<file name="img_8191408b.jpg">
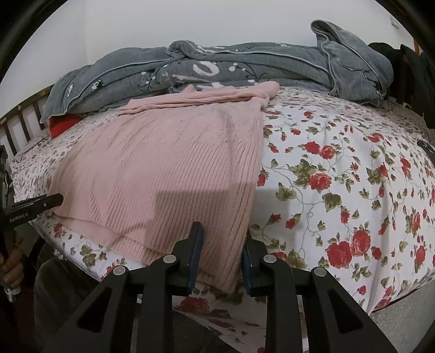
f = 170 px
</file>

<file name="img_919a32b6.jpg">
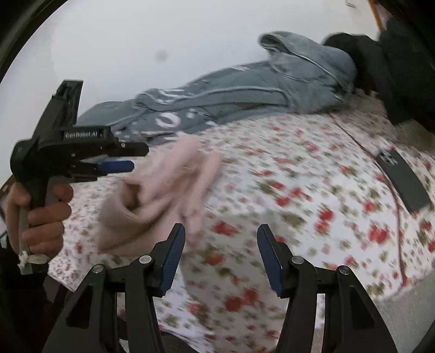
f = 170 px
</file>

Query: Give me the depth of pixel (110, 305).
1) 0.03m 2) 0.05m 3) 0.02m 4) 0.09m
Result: 2
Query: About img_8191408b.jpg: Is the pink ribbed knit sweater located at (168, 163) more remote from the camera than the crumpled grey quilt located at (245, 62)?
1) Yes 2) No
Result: 2
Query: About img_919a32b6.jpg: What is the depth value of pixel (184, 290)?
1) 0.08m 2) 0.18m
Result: 2
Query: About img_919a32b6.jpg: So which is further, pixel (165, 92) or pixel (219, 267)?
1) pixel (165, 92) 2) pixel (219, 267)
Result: 1
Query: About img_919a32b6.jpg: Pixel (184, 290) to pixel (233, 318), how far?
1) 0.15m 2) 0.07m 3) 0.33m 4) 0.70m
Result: 2
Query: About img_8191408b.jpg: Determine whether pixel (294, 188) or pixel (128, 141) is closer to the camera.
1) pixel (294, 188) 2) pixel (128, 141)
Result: 1
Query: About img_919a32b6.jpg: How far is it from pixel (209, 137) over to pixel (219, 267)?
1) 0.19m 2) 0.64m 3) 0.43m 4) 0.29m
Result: 3
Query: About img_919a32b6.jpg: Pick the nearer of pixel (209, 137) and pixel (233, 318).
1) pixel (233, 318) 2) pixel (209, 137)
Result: 1
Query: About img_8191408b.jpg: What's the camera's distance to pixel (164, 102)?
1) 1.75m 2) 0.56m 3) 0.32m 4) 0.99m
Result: 3
